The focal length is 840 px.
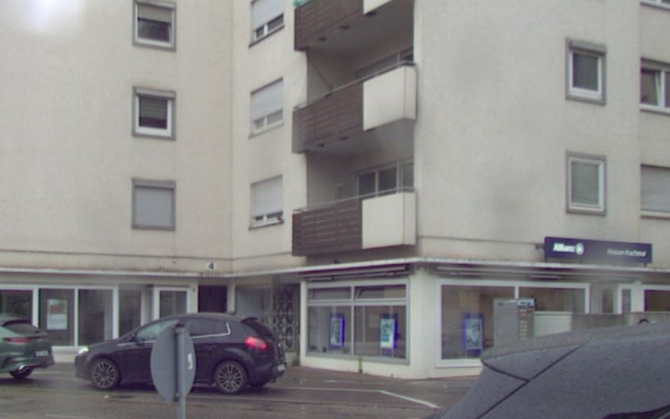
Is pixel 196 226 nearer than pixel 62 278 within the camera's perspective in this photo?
No

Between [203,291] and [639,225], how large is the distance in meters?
13.1

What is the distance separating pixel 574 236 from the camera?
22.1m

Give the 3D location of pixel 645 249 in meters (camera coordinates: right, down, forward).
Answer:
(7.78, 1.07, 23.00)

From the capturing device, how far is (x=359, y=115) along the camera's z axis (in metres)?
21.1

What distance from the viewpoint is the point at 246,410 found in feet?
41.8

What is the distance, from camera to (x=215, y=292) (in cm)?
2952

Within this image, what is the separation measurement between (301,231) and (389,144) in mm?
3223

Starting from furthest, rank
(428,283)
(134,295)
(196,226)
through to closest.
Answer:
1. (134,295)
2. (196,226)
3. (428,283)

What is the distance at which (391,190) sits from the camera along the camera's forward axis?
24045mm

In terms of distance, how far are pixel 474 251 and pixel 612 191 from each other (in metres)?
4.89

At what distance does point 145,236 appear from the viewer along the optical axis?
25072 millimetres

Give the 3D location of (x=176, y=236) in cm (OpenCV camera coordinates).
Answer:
(-494, 80, 2570)

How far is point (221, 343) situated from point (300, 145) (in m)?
8.98

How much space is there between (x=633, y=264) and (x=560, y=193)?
10.1ft

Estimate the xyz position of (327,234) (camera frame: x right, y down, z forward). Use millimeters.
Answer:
(-270, 680, 23622)

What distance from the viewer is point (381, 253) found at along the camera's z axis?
67.5 feet

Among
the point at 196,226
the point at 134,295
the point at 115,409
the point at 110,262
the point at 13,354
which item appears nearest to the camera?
the point at 115,409

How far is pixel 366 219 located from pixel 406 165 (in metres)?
2.96

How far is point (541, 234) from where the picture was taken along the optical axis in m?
21.4

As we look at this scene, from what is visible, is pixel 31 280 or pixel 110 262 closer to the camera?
pixel 31 280

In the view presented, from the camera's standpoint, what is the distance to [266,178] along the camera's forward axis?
82.5 feet

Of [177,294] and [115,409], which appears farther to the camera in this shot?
[177,294]
